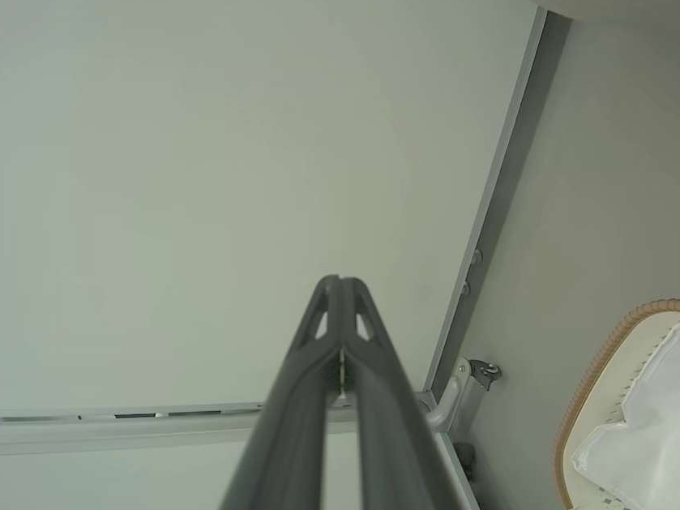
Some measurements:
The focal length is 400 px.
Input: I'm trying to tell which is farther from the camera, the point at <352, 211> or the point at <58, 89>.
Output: I'd go with the point at <352, 211>.
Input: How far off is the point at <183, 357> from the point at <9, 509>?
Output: 16.9 inches or so.
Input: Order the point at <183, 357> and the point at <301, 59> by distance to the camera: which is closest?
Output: The nearer one is the point at <301, 59>.
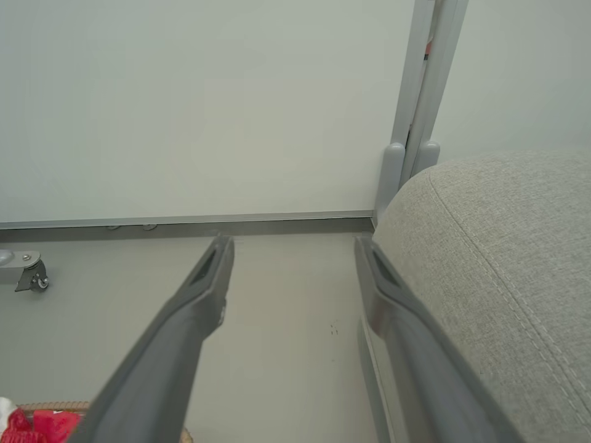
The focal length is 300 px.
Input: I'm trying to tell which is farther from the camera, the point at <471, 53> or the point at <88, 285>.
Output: I'd go with the point at <88, 285>.
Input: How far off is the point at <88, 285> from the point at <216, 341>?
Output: 13.7 inches or so.
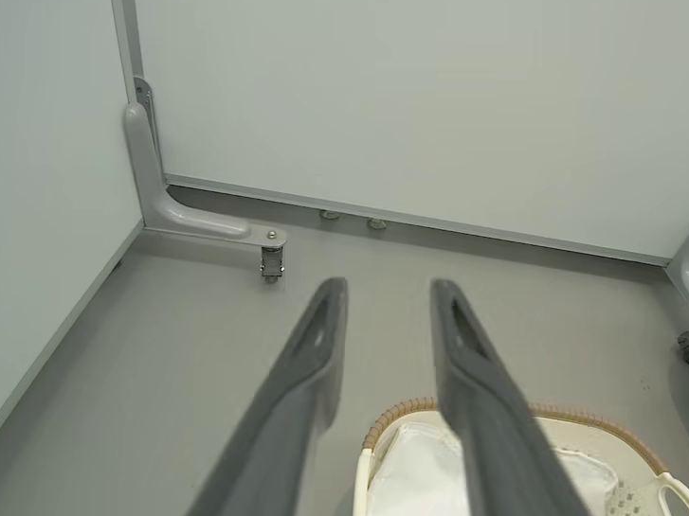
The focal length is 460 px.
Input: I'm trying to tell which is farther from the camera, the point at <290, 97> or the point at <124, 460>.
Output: I'd go with the point at <290, 97>.
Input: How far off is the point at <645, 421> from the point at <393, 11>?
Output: 28.3 inches or so.
